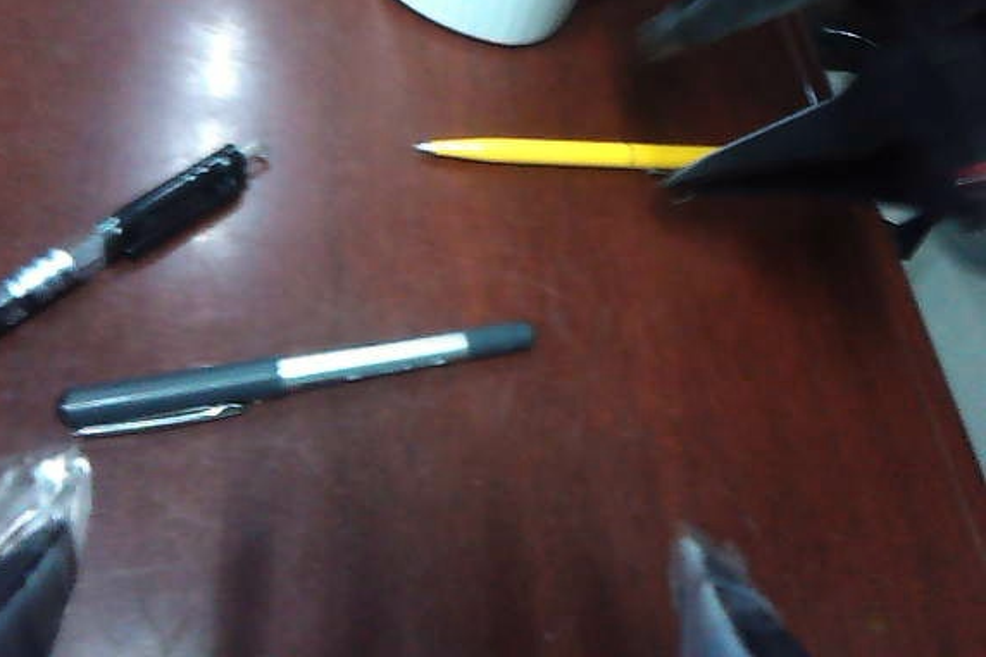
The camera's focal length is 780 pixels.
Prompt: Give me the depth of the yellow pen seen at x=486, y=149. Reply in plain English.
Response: The z-distance from the camera to the yellow pen seen at x=486, y=149 is 282 mm.

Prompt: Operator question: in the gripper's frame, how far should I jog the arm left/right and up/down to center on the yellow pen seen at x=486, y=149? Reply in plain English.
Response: The in-plane displacement from the gripper axis to the yellow pen seen at x=486, y=149 amounts to 21 mm to the right and 27 mm down.

